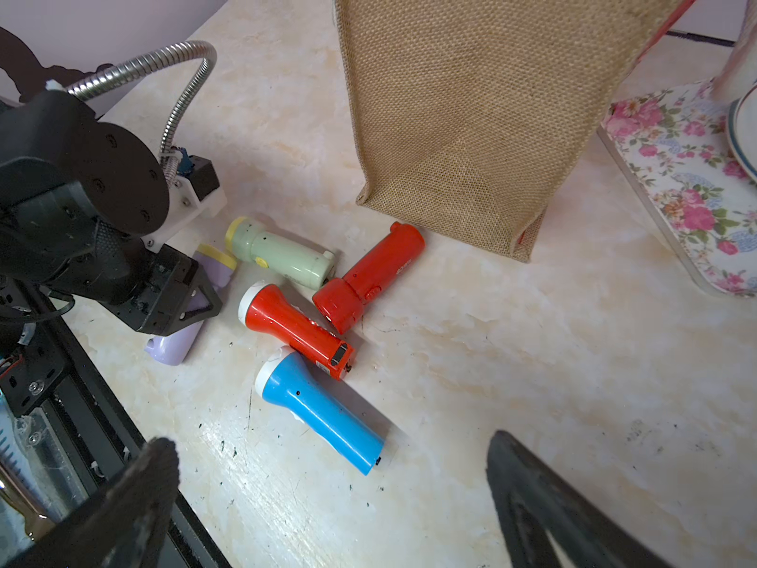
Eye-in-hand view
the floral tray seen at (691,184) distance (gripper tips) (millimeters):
427
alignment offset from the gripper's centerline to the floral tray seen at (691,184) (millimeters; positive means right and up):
(346, 22)
